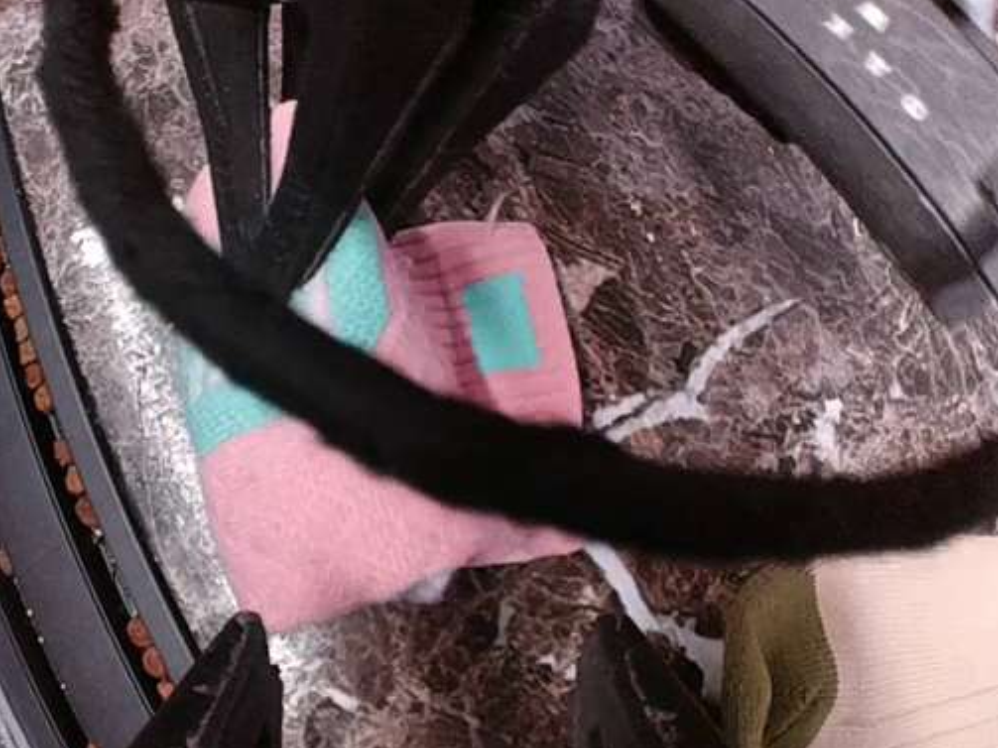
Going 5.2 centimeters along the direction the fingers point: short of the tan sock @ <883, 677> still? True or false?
False
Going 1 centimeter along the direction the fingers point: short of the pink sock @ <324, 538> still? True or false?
True
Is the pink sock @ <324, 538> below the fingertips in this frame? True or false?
False
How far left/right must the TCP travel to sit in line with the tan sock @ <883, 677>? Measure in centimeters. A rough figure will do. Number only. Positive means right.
12
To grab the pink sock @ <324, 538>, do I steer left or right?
left
